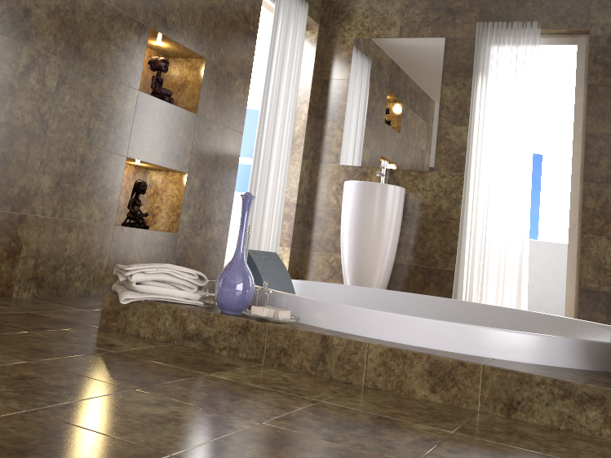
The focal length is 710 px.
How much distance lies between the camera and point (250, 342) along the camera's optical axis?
2362 millimetres

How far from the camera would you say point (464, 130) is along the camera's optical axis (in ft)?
17.6

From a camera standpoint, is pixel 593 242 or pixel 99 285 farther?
pixel 593 242

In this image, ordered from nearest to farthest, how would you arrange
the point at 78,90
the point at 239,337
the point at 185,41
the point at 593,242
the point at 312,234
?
the point at 239,337 < the point at 78,90 < the point at 185,41 < the point at 593,242 < the point at 312,234

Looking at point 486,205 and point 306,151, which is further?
point 306,151

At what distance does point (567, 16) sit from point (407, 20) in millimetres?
1219

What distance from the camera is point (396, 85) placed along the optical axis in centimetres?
558

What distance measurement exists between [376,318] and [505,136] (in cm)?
330

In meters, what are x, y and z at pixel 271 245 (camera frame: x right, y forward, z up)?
(-0.25, 5.22, -0.11)

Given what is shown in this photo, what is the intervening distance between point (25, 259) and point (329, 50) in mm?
3479

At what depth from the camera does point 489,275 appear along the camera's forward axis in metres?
5.22

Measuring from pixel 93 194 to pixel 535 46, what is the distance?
3.44m

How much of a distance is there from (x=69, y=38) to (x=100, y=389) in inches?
79.2

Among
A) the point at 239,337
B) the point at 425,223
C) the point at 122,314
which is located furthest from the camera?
the point at 425,223

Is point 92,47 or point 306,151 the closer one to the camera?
point 92,47

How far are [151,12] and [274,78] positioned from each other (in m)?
1.43

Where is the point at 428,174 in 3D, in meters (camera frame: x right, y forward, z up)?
(0.94, 5.44, 0.42)

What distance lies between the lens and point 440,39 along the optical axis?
5.46 metres

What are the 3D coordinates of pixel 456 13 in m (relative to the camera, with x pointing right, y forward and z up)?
(1.21, 5.43, 1.70)

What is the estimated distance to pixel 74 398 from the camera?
5.12ft

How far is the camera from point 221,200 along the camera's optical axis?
458cm

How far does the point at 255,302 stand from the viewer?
101 inches

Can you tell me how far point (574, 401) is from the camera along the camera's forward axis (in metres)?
1.98
